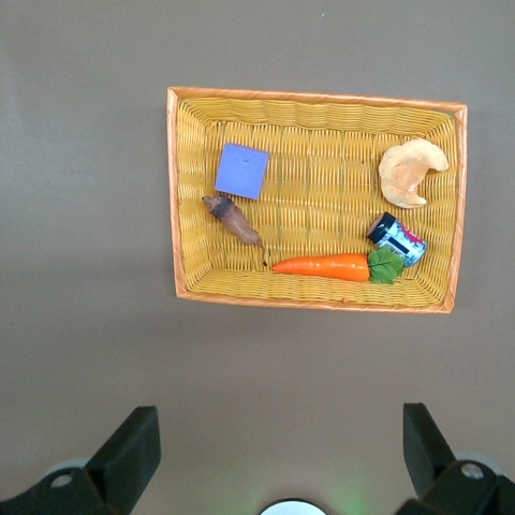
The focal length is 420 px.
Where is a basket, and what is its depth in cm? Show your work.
Location: (325, 142)
Edges: (170, 194), (464, 208)
Apparent size = √((464 − 170)² + (208 − 194)²) = 294 px
Real size ≈ 39.5 cm
Depth = focal length × real size ÷ apparent size = 420 × 39.5 ÷ 294 = 56.4 cm
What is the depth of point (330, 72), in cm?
59.3
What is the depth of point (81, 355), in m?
0.66
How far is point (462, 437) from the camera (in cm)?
68.1
